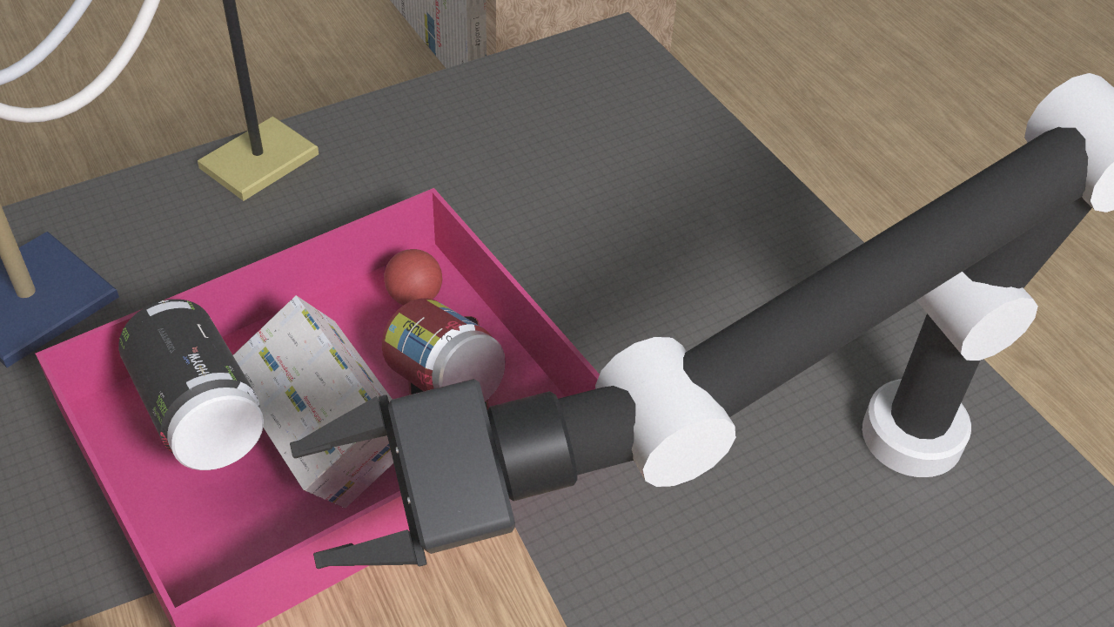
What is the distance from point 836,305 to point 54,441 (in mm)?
700

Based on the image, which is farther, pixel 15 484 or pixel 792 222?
pixel 792 222

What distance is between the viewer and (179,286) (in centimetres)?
123.0

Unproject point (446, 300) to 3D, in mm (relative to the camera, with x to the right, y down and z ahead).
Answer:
(-109, -13, 1224)

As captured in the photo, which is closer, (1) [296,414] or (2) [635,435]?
(2) [635,435]

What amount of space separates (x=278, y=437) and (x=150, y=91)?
2.001 meters

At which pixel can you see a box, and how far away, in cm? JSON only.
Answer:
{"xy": [312, 394], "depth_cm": 103.9}

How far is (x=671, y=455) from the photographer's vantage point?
81.4 centimetres

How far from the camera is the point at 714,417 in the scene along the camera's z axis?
804mm

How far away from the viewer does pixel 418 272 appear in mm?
1177

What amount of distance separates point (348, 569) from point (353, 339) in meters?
0.257

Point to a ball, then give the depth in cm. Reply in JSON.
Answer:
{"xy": [412, 276], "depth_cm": 117.6}

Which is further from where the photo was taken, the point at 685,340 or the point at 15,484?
the point at 685,340

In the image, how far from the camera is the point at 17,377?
1.146m

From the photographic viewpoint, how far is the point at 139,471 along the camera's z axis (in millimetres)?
1076

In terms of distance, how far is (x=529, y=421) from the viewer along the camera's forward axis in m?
0.809

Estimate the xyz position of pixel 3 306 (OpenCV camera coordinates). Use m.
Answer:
(-0.533, -0.006, 1.183)

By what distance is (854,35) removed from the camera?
10.011 ft

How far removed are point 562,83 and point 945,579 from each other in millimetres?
735
